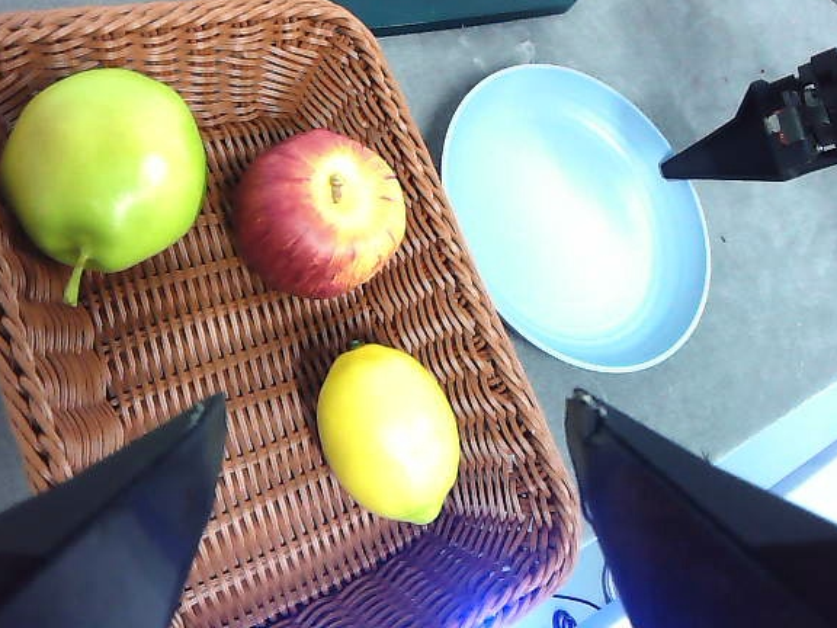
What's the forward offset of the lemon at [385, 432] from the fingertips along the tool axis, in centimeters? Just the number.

11.3

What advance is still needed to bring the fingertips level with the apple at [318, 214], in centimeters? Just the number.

14.4

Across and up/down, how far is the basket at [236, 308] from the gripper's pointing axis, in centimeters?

left: 7.7; down: 5.0

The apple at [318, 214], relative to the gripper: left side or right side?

left

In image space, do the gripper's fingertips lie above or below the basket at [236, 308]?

below

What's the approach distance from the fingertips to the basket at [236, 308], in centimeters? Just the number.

17.1

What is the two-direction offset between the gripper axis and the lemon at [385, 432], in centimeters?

left: 0.5; down: 8.0

